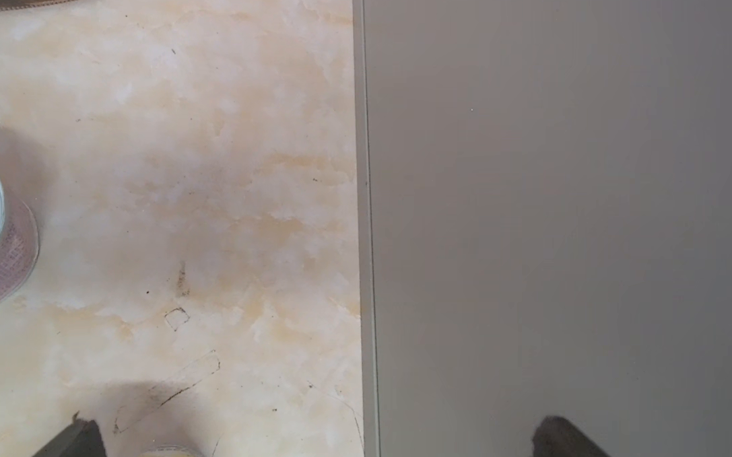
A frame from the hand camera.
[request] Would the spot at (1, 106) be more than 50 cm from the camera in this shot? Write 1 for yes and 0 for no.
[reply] 0
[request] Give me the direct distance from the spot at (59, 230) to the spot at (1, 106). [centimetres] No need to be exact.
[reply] around 10 cm
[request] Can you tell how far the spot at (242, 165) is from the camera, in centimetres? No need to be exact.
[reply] around 33 cm
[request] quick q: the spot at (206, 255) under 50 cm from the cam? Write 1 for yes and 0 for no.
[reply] 1
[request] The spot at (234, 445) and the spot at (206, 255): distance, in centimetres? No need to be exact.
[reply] around 11 cm
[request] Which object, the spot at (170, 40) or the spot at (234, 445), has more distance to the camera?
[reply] the spot at (170, 40)
